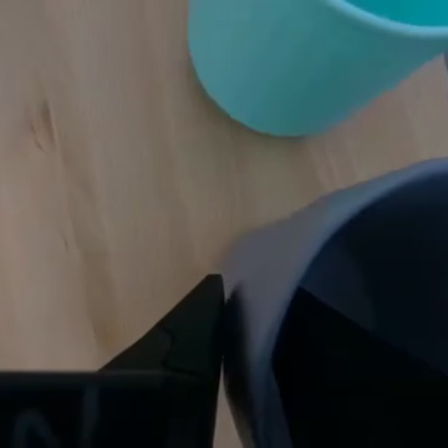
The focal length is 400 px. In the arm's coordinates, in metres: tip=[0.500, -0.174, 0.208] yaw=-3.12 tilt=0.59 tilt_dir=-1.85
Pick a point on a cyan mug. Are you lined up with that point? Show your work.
Cyan mug: pixel (298, 57)
Where the gripper would land: (174, 310)
Error right in the picture ≈ 0.015 m
Error up in the picture ≈ 0.073 m
Picture right, in the arm's axes = (cos(yaw), sin(yaw)) = (cos(-3.12), sin(-3.12)) = (-1.000, -0.022)
Picture up, in the arm's axes = (-sin(yaw), cos(yaw)) = (0.022, -1.000)
Move = error right × picture right + error up × picture up = 0.015 × (-1.000, -0.022) + 0.073 × (0.022, -1.000) = (-0.013, -0.073) m
Goal = tip + move = (0.500, -0.174) + (-0.013, -0.073) = (0.487, -0.247) m
Length of the move = √((-0.013)² + (-0.073)²) = 0.074 m
Lined up (within 0.02 m)? 0.074 ≥ 0.02, so no
